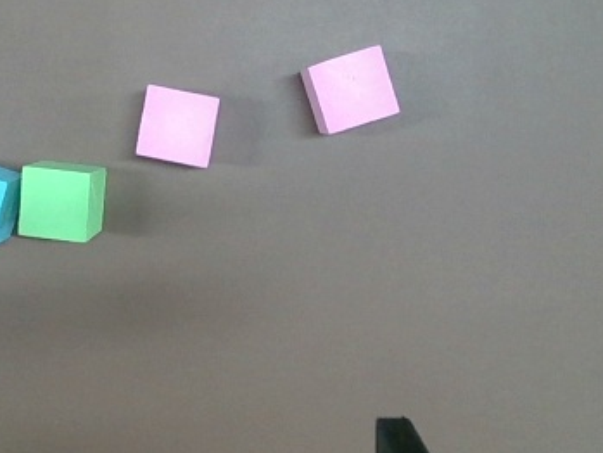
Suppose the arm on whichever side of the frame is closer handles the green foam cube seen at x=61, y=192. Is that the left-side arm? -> yes
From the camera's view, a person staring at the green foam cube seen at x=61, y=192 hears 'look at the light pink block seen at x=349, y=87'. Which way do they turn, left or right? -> right
